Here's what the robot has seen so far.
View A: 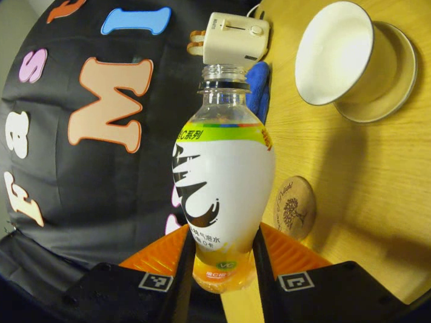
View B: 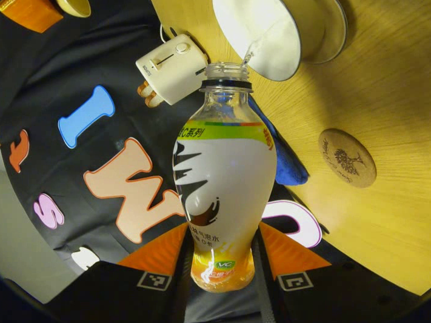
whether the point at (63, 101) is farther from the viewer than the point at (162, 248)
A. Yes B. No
A

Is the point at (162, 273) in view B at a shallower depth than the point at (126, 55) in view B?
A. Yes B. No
A

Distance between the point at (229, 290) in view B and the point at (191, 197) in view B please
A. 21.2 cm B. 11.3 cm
B

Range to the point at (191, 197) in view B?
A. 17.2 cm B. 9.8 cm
B

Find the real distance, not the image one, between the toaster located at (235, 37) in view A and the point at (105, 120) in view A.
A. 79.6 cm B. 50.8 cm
B

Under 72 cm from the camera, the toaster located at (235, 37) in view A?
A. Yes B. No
A

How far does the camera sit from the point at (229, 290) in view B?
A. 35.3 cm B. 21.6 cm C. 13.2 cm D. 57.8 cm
C

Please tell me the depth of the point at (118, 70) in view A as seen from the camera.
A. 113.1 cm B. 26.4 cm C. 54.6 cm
C

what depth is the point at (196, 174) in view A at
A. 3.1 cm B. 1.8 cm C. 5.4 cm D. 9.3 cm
D

